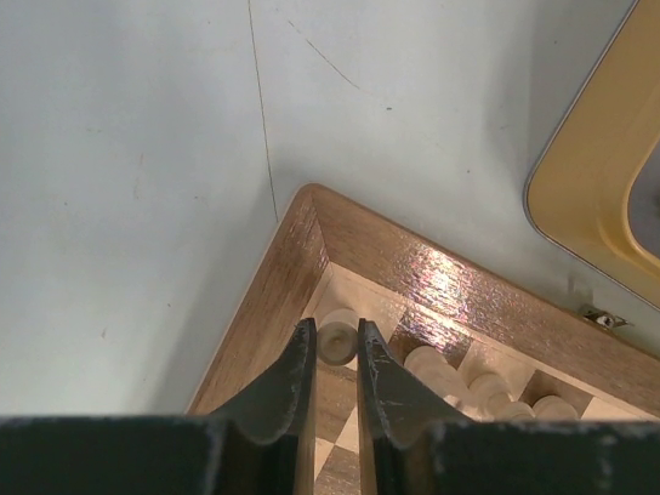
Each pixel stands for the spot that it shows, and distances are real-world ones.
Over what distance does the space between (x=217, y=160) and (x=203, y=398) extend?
87mm

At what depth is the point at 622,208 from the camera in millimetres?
142

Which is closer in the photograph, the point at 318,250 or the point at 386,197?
the point at 318,250

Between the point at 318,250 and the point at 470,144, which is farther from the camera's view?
the point at 470,144

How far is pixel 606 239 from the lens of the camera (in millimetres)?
155

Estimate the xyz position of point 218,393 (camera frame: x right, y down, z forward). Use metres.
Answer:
(-0.040, 0.052, 0.169)

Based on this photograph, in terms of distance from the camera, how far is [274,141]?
0.181 m

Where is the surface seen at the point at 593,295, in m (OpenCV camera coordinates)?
(0.119, 0.022, 0.208)

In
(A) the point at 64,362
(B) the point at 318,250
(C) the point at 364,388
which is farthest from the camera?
(A) the point at 64,362

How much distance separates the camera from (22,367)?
184 mm

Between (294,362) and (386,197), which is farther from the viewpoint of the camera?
(386,197)

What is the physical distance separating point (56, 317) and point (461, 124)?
6.85 inches

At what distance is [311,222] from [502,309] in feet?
0.264

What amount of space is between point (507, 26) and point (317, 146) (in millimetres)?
88

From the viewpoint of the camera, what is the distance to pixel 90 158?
0.572 ft

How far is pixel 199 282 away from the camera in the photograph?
0.186m

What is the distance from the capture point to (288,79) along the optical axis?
178mm

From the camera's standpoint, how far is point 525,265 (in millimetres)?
201

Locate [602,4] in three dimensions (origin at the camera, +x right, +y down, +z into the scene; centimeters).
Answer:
(10.9, -9.7, 18.7)

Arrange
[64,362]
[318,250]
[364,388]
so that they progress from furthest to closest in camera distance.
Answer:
[64,362]
[318,250]
[364,388]

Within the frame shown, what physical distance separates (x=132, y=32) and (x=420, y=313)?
143 mm

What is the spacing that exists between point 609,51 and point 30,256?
0.776 feet

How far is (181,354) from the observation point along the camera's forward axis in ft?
0.624
